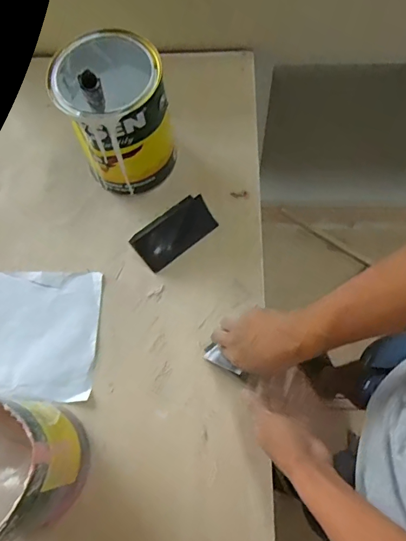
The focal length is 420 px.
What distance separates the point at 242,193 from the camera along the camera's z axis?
757 mm

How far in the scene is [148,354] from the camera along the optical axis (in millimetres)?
663

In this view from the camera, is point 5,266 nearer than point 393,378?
No

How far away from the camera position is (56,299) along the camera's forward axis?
2.310 ft

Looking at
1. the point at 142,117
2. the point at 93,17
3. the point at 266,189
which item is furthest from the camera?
the point at 266,189

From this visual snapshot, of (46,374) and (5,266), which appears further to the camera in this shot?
(5,266)

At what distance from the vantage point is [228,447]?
62.2 centimetres

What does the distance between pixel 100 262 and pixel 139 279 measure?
0.076 meters

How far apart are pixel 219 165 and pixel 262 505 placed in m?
0.563

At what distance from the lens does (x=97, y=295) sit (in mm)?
705

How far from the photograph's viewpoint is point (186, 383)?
2.135ft

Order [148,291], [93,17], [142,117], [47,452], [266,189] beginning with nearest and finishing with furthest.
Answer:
1. [47,452]
2. [142,117]
3. [148,291]
4. [93,17]
5. [266,189]

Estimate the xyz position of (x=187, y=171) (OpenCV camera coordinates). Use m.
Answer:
(-0.029, -0.181, 0.772)

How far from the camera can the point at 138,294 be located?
701 millimetres

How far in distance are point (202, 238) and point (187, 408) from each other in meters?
0.281

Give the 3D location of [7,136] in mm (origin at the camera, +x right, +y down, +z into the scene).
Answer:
(-397, -272, 858)

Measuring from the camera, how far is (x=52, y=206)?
2.542ft

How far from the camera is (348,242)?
57.80 inches

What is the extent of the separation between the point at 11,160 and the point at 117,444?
22.64 inches

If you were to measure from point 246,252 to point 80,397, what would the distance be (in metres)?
0.353

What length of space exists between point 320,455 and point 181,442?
21.4cm

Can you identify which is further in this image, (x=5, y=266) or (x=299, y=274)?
(x=299, y=274)

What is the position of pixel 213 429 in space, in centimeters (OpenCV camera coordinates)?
(1.6, 23.8, 63.1)
